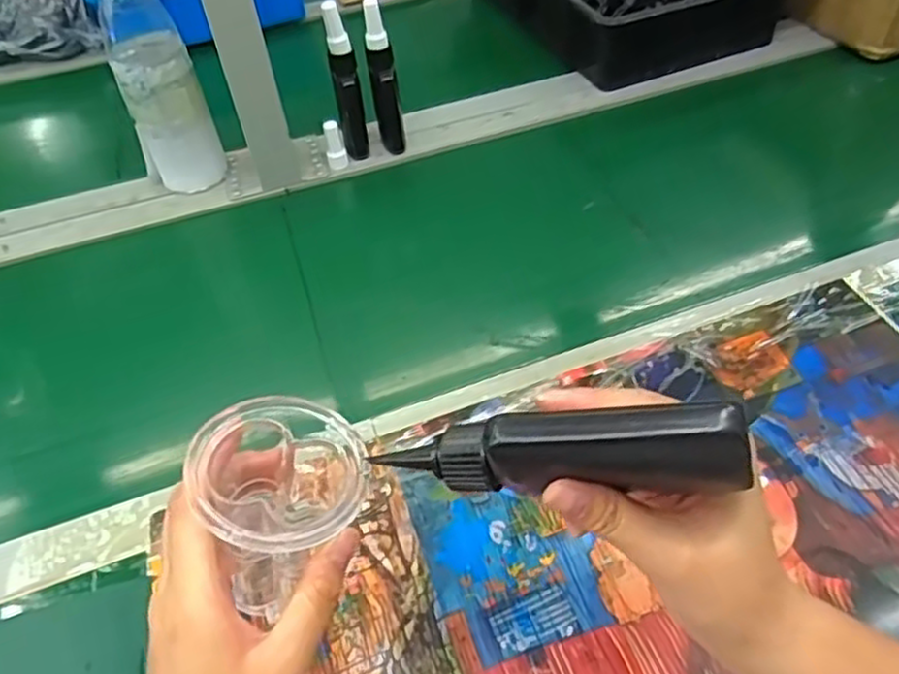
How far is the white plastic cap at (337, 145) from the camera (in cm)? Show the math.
Opposite edges: (326, 120), (341, 170)
Real span ≈ 5.3 cm
Apparent span = √((341 − 326)² + (170 − 120)²) = 52 px
Focal length ≈ 720 px
Distance = focal length × real span / apparent span = 720 × 5.3 / 52 = 73.4 cm
